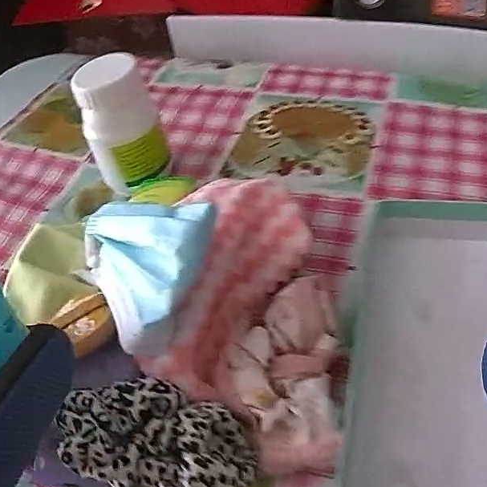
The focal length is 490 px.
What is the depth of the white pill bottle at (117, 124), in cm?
35.6
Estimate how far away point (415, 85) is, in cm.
44.2
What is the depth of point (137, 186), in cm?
36.6
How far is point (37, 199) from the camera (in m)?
0.386
